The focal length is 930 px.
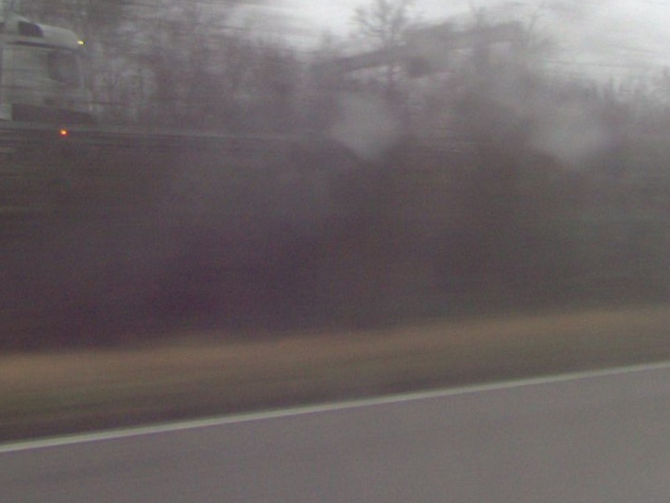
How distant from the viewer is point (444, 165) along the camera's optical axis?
44.7ft

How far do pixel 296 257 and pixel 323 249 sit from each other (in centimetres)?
87

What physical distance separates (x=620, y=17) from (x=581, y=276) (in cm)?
424

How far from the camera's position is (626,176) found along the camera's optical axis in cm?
1608

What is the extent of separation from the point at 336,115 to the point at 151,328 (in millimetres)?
5114

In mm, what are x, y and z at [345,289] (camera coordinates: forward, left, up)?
(12024, -128, -467)

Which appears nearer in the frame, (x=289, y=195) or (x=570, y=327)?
(x=570, y=327)

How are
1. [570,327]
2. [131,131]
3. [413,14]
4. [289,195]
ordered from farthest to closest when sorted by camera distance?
[413,14], [289,195], [131,131], [570,327]

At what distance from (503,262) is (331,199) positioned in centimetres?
290

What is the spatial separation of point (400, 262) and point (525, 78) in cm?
611

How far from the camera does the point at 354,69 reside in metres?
15.9

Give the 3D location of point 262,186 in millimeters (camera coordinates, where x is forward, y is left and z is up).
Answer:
(11689, 936, 793)

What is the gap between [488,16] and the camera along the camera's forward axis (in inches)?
674

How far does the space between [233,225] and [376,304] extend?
215 cm

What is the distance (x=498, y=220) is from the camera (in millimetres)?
13461

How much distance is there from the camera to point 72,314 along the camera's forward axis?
10.2 meters

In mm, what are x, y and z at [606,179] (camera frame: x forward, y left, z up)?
(16693, -4815, 1242)

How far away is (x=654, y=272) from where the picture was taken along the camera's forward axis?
1447 centimetres

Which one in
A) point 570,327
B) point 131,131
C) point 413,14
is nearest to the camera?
point 570,327

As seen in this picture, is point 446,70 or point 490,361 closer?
point 490,361

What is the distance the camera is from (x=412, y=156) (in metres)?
13.5

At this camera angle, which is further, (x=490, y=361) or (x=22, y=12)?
(x=22, y=12)

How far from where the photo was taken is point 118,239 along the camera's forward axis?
12416 mm
